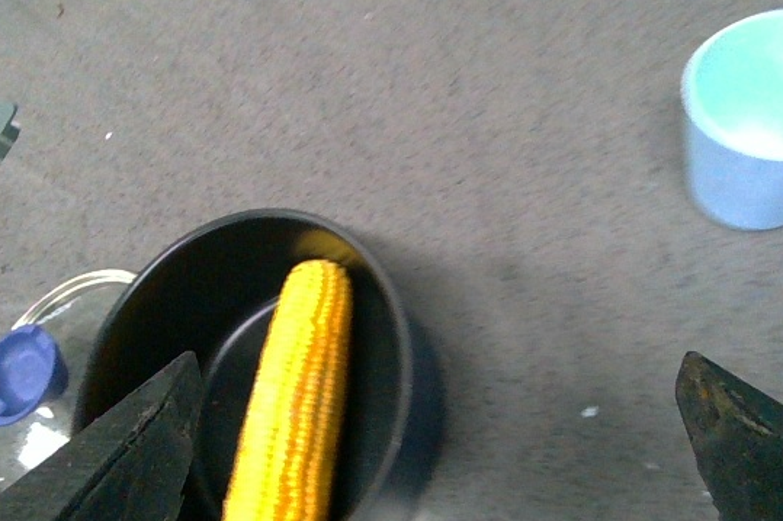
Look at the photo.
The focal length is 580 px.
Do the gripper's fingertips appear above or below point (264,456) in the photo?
above
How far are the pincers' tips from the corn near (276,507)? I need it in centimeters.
20.2 cm
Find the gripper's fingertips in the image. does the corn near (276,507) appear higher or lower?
lower
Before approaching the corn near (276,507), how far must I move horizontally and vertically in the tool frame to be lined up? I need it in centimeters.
left 5.5 cm and down 17.1 cm
